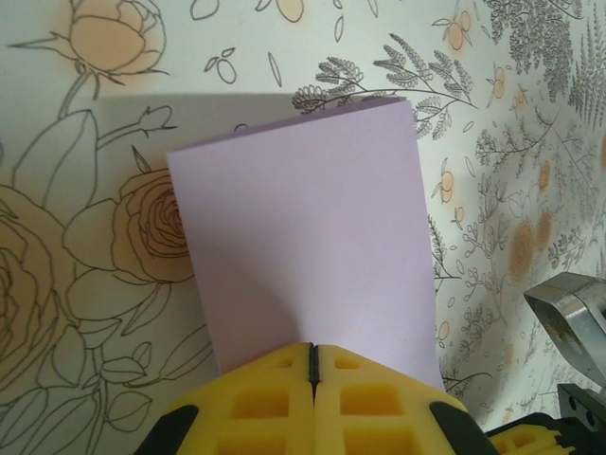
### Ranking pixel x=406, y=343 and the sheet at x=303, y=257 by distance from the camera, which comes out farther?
Pixel x=406, y=343.

